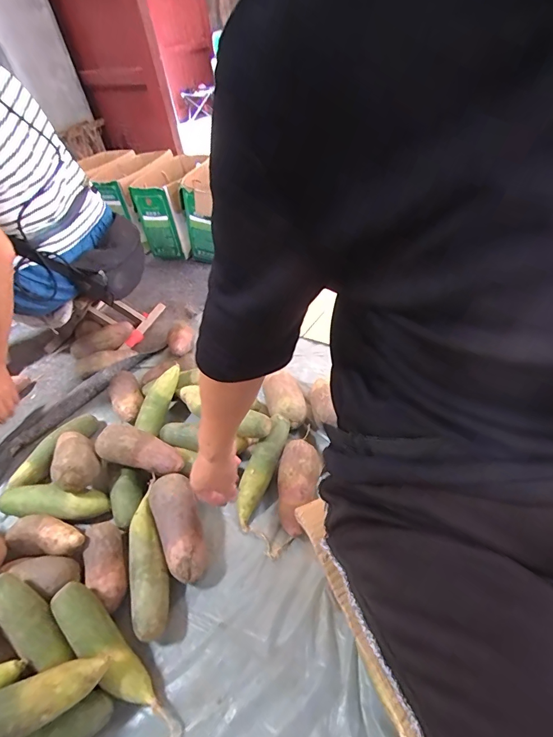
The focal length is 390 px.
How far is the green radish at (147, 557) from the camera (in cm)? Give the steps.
Edge pixels: (148, 491), (156, 641)
Real span ≈ 23.7 cm
Apparent span = sqrt((156 - 148)^2 + (641 - 491)^2) = 150 px
Depth = focal length * real span / apparent span = 390 * 23.7 / 150 = 61.6 cm
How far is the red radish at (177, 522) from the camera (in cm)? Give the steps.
Edge pixels: (165, 475), (195, 582)
Real span ≈ 18.0 cm
Apparent span = sqrt((195 - 165)^2 + (582 - 475)^2) = 111 px
Depth = focal length * real span / apparent span = 390 * 18.0 / 111 = 63.2 cm
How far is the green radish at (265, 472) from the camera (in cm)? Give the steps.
Edge pixels: (283, 417), (242, 529)
Real span ≈ 20.9 cm
Apparent span = sqrt((283 - 242)^2 + (529 - 417)^2) = 119 px
Depth = focal length * real span / apparent span = 390 * 20.9 / 119 = 68.5 cm
